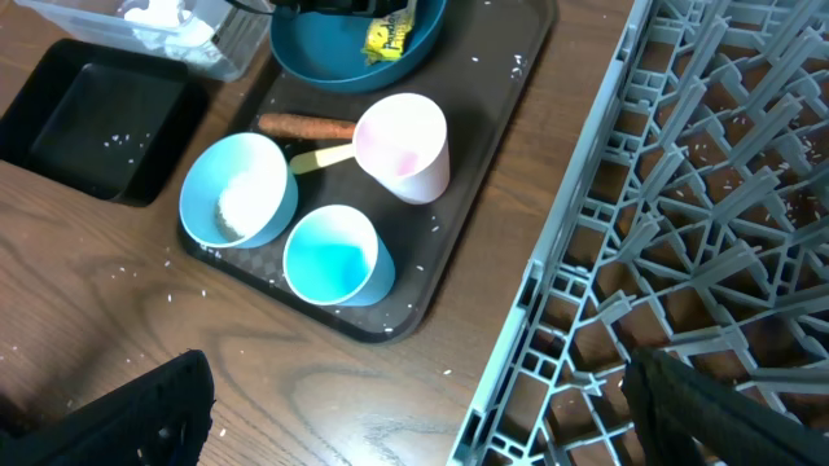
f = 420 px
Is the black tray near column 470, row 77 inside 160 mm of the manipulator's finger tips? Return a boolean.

false

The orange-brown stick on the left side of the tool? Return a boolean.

true

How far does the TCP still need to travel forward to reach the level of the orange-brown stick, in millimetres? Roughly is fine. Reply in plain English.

377 mm ahead.

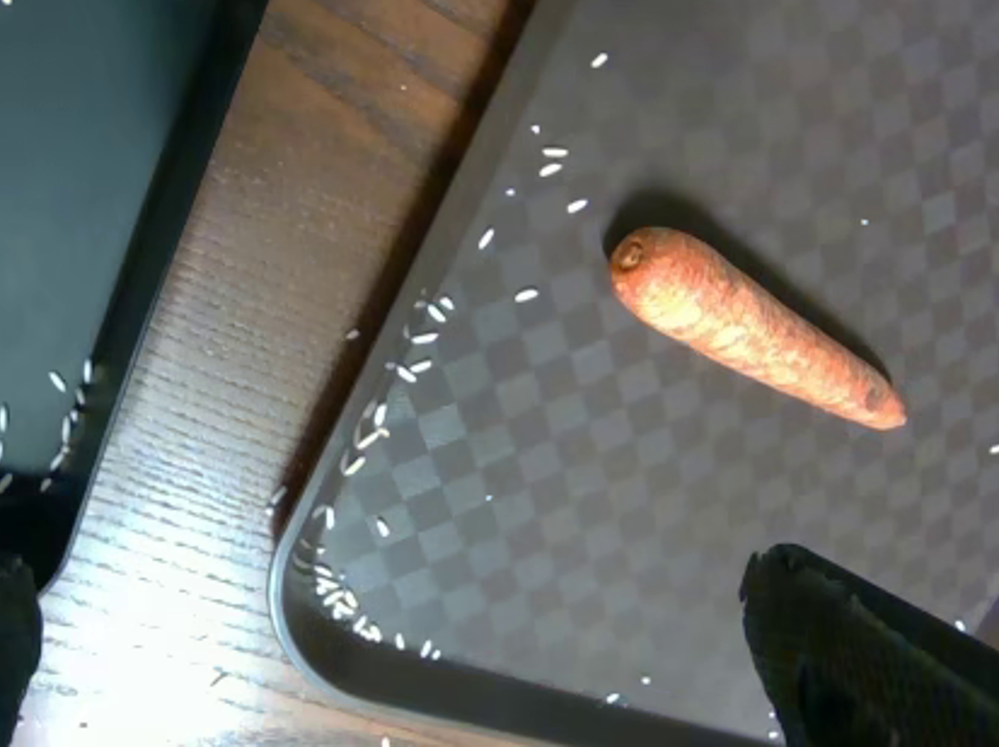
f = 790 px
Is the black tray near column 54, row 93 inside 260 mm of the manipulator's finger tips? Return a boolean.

true

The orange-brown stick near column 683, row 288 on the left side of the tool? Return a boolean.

false

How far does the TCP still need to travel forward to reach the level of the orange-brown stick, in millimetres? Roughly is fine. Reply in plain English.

122 mm ahead.

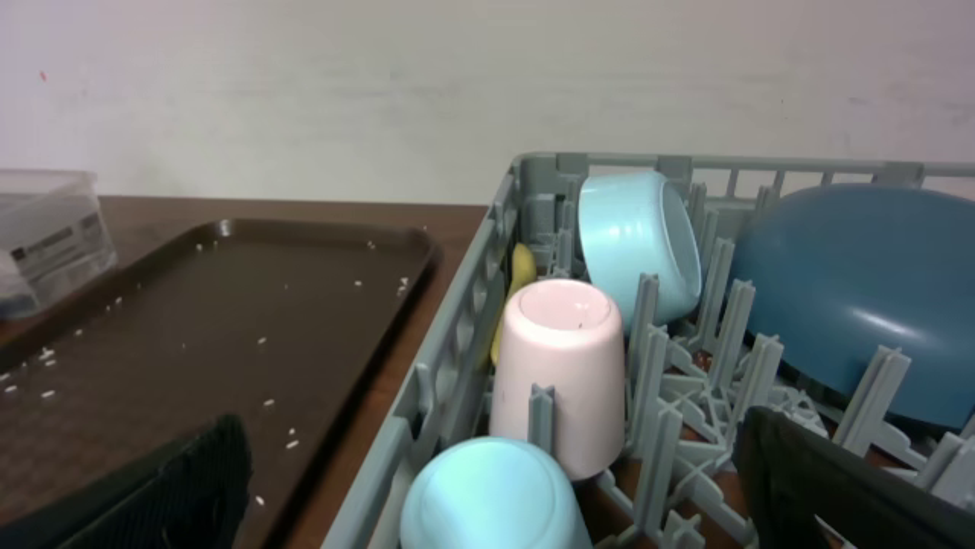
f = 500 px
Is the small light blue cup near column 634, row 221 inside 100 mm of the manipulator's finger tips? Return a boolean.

false

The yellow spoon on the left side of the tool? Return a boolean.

false

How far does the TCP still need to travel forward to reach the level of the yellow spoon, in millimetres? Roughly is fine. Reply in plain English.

315 mm ahead.

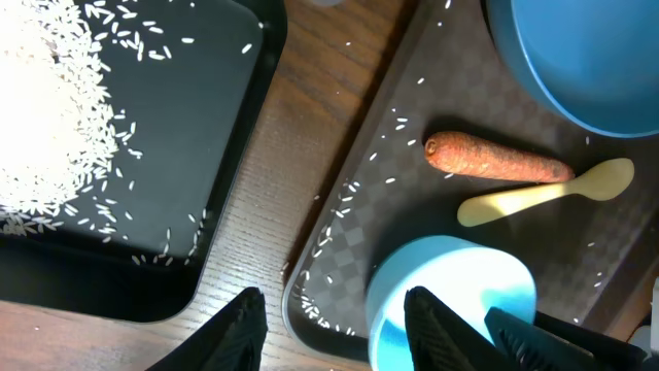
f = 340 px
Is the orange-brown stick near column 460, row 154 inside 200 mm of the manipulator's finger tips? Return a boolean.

true

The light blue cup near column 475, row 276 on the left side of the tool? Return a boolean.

false

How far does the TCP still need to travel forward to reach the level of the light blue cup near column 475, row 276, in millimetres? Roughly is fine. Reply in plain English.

110 mm ahead.

